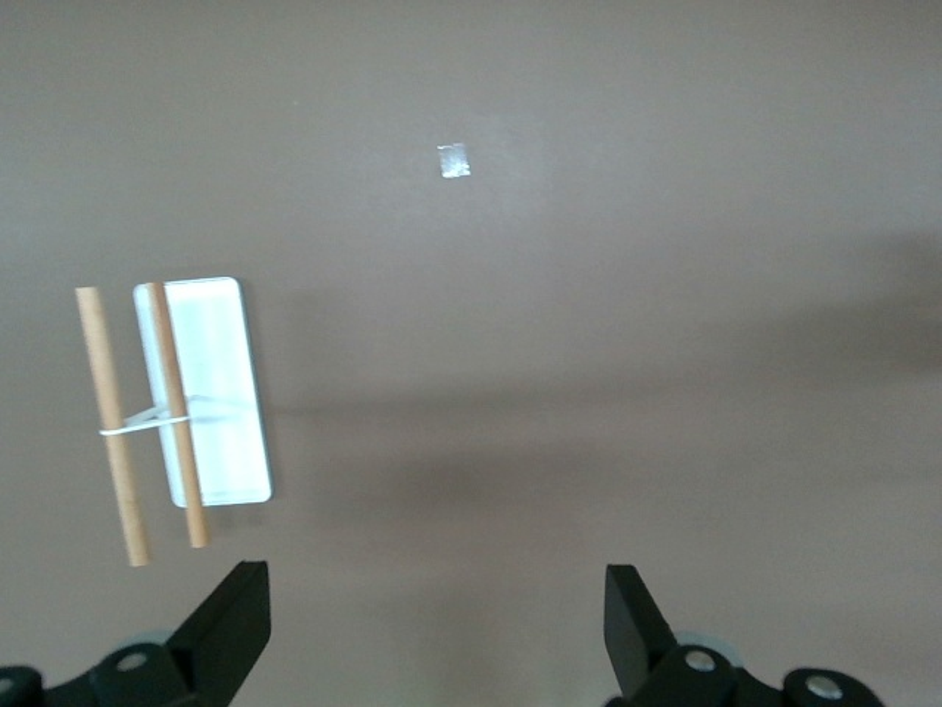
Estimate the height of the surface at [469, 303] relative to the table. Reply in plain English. Its height is 0.0 cm.
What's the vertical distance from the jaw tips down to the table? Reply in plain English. I'd estimate 42.4 cm.
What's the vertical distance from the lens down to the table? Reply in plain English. It's 57.5 cm up.
